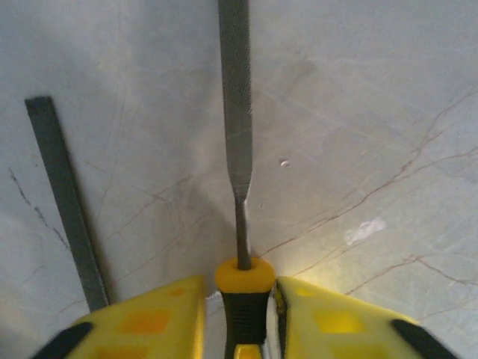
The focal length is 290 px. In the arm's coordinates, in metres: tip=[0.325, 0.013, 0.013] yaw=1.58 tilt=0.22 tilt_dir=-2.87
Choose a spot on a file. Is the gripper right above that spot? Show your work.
File: pixel (237, 98)
Where the gripper would land: (240, 291)
Offset right in the picture ≈ 0.001 m
Offset up in the picture ≈ 0.059 m
Picture right, in the arm's axes = (cos(yaw), sin(yaw)) = (cos(1.58), sin(1.58)) = (-0.009, 1.000)
Picture up, in the arm's axes = (-sin(yaw), cos(yaw)) = (-1.000, -0.009)
Move = offset right * picture right + offset up * picture up = 0.001 * (-0.009, 1.000) + 0.059 * (-1.000, -0.009) = (-0.059, 0.000) m
New position = tip + move = (0.325, 0.013) + (-0.059, 0.000) = (0.266, 0.013) m
Distance to move = sqrt((-0.059)^2 + 0.000^2) = 0.059 m
Lined up (within 0.02 m)? 0.059 >= 0.02, so no
